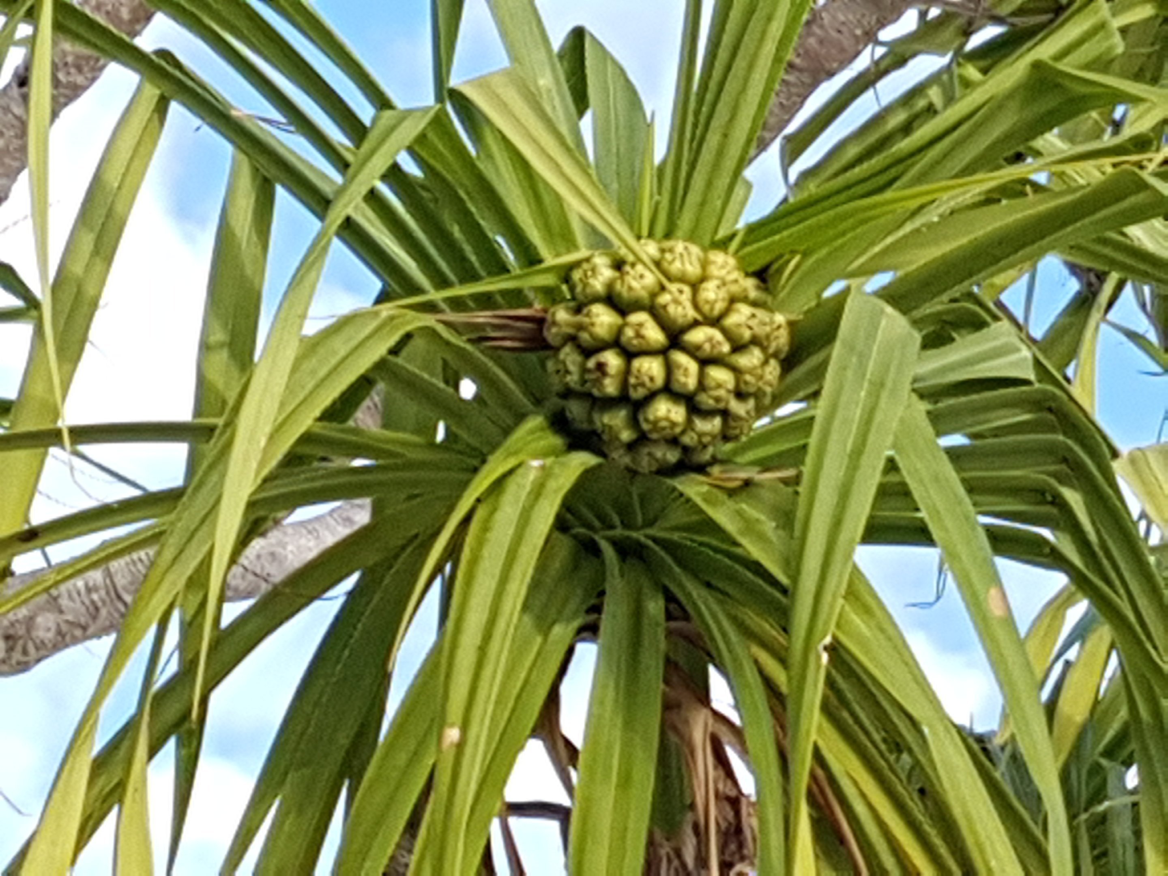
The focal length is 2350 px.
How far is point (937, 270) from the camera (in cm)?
149.0
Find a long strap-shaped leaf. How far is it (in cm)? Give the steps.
Location: (222, 390)
Opposite edges: (170, 863), (245, 157)
Size in the image = √((245 − 170)² + (863 − 157)²) = 710 px
True size ≈ 52.0 cm
Depth = focal length × true size / size in the image = 2350 × 52.0 / 710 = 172.1 cm
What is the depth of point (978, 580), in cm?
137.5
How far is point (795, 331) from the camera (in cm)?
150.4
